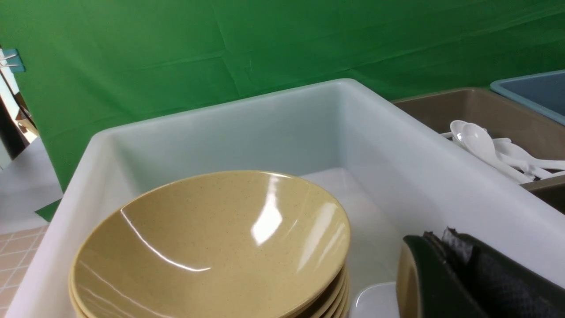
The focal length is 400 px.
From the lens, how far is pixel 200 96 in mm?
641

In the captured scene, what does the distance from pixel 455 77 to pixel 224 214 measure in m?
0.491

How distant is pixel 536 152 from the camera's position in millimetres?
572

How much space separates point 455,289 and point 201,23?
1.914ft

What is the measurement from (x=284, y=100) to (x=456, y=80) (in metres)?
0.311

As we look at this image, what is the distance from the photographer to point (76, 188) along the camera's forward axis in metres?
0.440

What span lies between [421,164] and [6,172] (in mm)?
901

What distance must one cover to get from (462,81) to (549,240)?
1.548 ft

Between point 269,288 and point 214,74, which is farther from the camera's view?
point 214,74

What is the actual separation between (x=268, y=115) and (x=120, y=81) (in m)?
0.231

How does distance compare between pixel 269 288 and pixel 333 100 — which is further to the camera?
pixel 333 100

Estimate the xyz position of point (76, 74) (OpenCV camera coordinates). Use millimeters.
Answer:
(-310, -133, 598)

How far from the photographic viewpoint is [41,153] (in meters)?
0.965

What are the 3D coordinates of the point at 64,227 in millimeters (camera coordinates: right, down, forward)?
(-205, 60, 375)

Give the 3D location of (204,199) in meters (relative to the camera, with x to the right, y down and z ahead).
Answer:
(-0.086, 0.038, 0.428)

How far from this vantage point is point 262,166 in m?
0.660

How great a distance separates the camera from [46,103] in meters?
0.610

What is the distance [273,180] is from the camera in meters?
0.425

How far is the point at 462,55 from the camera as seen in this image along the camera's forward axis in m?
0.675

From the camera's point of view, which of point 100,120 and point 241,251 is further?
point 100,120

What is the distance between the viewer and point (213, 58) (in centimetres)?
61.6
